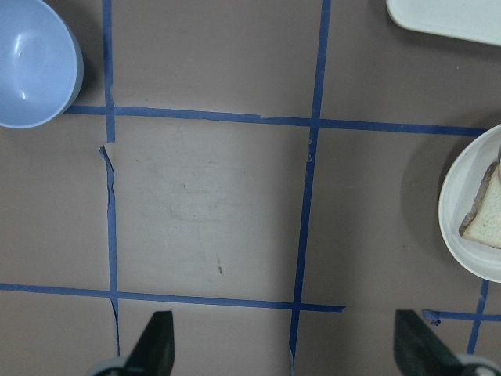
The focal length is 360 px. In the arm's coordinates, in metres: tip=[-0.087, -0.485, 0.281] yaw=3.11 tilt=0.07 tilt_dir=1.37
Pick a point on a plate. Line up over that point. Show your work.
Plate: pixel (481, 258)
Going straight down, the gripper lands at: (266, 194)
Error right in the image ≈ 0.261 m
Error up in the image ≈ -0.085 m
Image right, in the arm's axes = (cos(yaw), sin(yaw)) = (cos(3.11), sin(3.11)) = (-1.000, 0.032)
Image up, in the arm's axes = (-sin(yaw), cos(yaw)) = (-0.032, -1.000)
Move = error right × image right + error up × image up = 0.261 × (-1.000, 0.032) + (-0.085) × (-0.032, -1.000) = (-0.258, 0.093) m
New position = tip + move = (-0.087, -0.485) + (-0.258, 0.093) = (-0.345, -0.392) m
Length of the move = √((-0.258)² + 0.093²) = 0.274 m
Lined up to begin with (within 0.02 m)? 0.274 ≥ 0.02, so no
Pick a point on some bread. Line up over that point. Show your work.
Bread: pixel (481, 226)
Going straight down, the gripper lands at: (266, 194)
Error right in the image ≈ 0.248 m
Error up in the image ≈ -0.039 m
Image right, in the arm's axes = (cos(yaw), sin(yaw)) = (cos(3.11), sin(3.11)) = (-1.000, 0.032)
Image up, in the arm's axes = (-sin(yaw), cos(yaw)) = (-0.032, -1.000)
Move = error right × image right + error up × image up = 0.248 × (-1.000, 0.032) + (-0.039) × (-0.032, -1.000) = (-0.247, 0.047) m
New position = tip + move = (-0.087, -0.485) + (-0.247, 0.047) = (-0.334, -0.438) m
Length of the move = √((-0.247)² + 0.047²) = 0.251 m
Lined up to begin with (within 0.02 m)? 0.251 ≥ 0.02, so no
